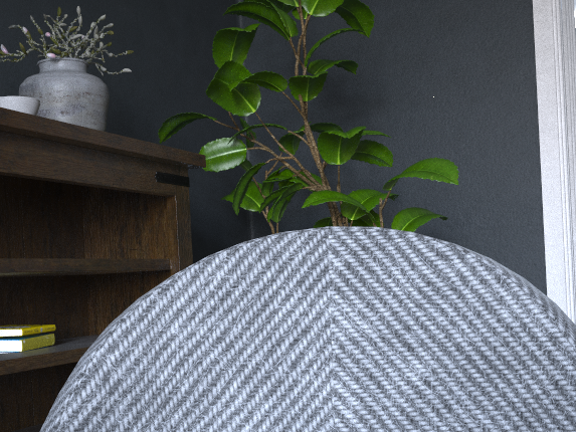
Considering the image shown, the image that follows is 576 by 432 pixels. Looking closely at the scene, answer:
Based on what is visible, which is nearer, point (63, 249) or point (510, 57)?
point (63, 249)

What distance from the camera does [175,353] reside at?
781 mm

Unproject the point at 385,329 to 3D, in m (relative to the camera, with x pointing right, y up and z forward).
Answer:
(0.09, -0.10, 0.80)

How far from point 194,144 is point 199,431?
3.09 m

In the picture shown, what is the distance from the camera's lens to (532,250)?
3750 millimetres

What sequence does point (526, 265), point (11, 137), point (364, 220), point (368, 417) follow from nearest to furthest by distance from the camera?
point (368, 417), point (11, 137), point (364, 220), point (526, 265)

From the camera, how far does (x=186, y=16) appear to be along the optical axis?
3.84m

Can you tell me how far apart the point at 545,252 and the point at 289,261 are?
3.06 meters

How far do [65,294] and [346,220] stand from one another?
919 mm

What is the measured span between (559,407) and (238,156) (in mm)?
2477

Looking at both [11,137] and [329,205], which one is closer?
[11,137]

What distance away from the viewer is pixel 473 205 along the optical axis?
385cm

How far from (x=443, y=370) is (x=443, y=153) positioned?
322 centimetres

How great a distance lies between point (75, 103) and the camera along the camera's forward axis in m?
2.46

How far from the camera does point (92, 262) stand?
238cm

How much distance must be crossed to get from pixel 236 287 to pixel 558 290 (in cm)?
309

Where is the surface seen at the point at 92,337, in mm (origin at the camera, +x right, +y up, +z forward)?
(-614, -382, 2806)

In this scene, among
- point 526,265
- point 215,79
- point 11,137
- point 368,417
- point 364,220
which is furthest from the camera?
point 526,265

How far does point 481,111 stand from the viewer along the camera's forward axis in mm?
3863

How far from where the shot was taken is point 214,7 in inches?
161

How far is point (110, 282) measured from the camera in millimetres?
2896

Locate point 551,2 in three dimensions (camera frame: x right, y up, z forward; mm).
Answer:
(1090, 880, 3738)

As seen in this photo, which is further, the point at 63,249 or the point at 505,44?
the point at 505,44
